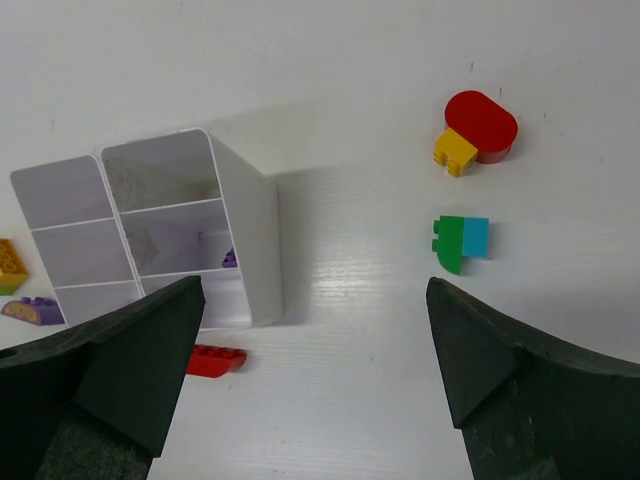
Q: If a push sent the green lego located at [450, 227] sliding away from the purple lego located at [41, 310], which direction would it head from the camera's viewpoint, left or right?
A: right
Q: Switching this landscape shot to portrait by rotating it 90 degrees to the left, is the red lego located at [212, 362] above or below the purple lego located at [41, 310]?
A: above
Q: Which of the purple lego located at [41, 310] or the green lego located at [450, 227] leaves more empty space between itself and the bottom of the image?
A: the green lego
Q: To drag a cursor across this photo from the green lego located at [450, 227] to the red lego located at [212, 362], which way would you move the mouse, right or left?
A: left
